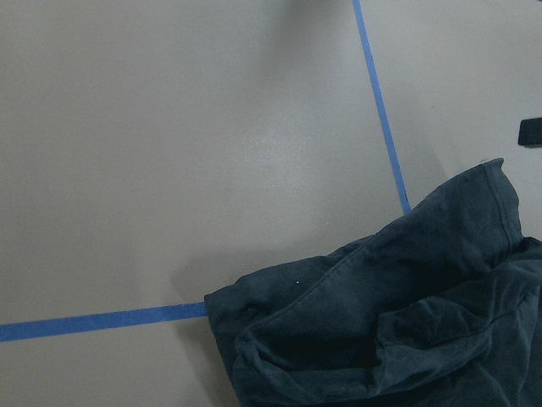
> Guess how far the spot at 47,164 is from the lens. A rough figure will do. Reply in plain English.
The distance from the camera to the spot at 47,164 is 11 inches.
> Guess how far the spot at 386,147 is from the lens. A rough figure will do. Reply in plain English.
The distance from the camera to the spot at 386,147 is 15 inches.
> Guess how far the spot at 340,195 is from the lens. A rough figure will do. Reply in plain English.
The distance from the camera to the spot at 340,195 is 14 inches.
> Guess how far the spot at 269,255 is from the lens. A rough figure will do. Reply in plain English.
The distance from the camera to the spot at 269,255 is 12 inches.
> Guess how far the spot at 180,34 is from the lens. A rough figure will do. Reply in plain English.
The distance from the camera to the spot at 180,34 is 14 inches.
> Guess how far the spot at 230,129 is from the lens. A rough figure will do. Reply in plain English.
The distance from the camera to the spot at 230,129 is 13 inches.
> I want to know how far the spot at 392,273 is from the camera. A rough figure will do. Reply in plain English.
From where the picture was taken, the spot at 392,273 is about 13 inches away.
